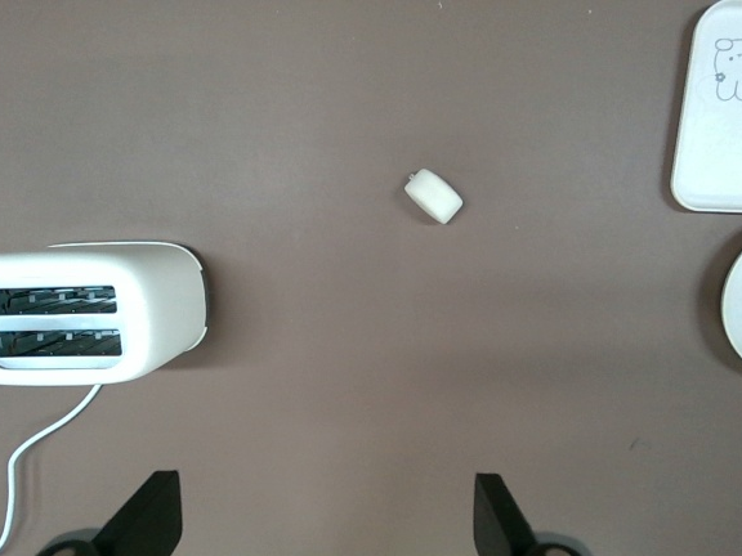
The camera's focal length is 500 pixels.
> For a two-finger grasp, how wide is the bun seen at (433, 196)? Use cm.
About 4 cm
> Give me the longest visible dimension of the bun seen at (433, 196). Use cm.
About 7 cm
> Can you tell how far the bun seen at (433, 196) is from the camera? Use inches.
About 22 in
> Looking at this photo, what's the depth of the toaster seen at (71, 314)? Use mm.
About 475 mm
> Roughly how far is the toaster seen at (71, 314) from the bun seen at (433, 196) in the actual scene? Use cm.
About 39 cm
